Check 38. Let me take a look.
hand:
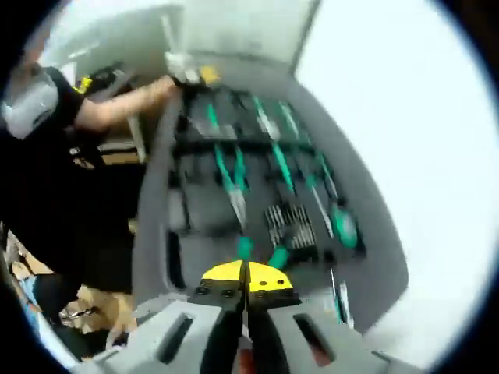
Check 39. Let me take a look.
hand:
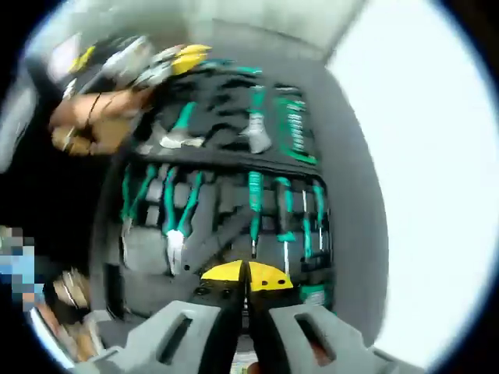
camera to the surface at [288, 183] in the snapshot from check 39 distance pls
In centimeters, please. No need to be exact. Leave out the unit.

28

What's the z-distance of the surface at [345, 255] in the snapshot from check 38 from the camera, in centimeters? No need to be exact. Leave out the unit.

25

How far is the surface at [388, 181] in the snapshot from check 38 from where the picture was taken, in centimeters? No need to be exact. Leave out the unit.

41

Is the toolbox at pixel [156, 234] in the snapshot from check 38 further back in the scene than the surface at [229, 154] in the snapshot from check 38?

no

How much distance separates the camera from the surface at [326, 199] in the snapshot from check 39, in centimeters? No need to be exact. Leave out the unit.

28

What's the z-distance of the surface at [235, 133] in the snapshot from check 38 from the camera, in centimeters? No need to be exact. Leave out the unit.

37

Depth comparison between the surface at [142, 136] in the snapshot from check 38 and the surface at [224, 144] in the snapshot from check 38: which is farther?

surface at [142, 136] in the snapshot from check 38

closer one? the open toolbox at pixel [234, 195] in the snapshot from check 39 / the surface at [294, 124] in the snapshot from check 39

open toolbox at pixel [234, 195] in the snapshot from check 39

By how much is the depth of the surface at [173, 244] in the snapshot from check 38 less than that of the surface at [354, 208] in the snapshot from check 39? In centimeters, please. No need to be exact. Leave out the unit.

9

